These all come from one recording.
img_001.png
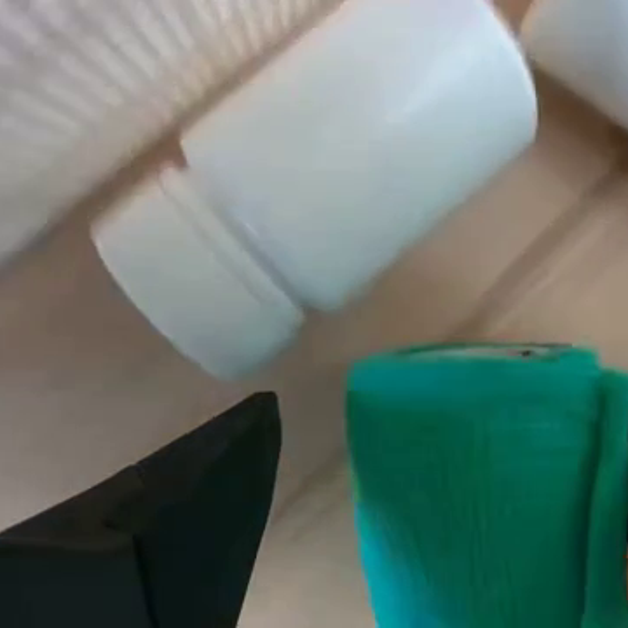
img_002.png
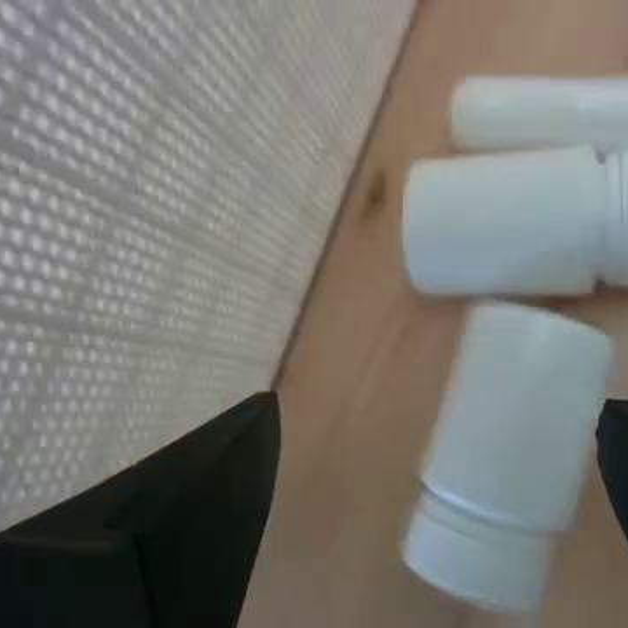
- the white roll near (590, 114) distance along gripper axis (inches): 3
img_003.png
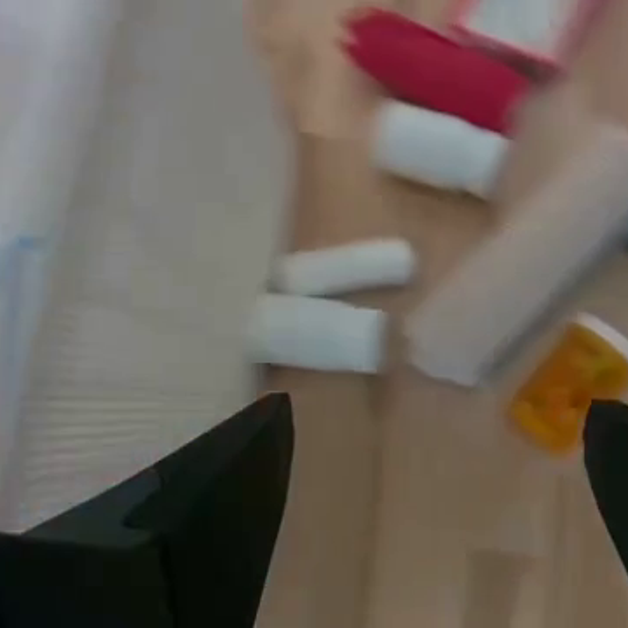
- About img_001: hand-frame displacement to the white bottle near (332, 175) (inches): left: 1, then up: 2, then back: 0
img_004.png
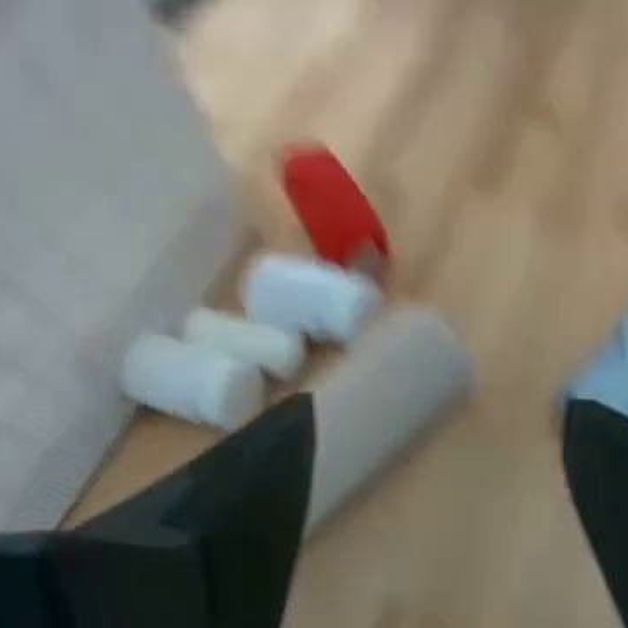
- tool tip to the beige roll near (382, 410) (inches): 6
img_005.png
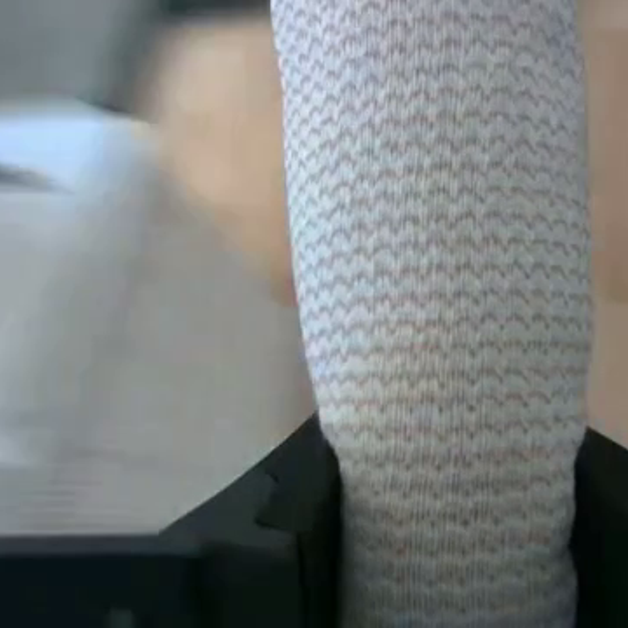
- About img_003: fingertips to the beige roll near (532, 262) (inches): 8
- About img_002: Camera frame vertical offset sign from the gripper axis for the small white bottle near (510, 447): down
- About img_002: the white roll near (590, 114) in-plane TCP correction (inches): right: 2, then up: 2
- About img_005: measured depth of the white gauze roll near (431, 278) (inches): 3
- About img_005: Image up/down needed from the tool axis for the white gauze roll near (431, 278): up
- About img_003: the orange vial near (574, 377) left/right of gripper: right
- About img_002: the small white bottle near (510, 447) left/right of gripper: right
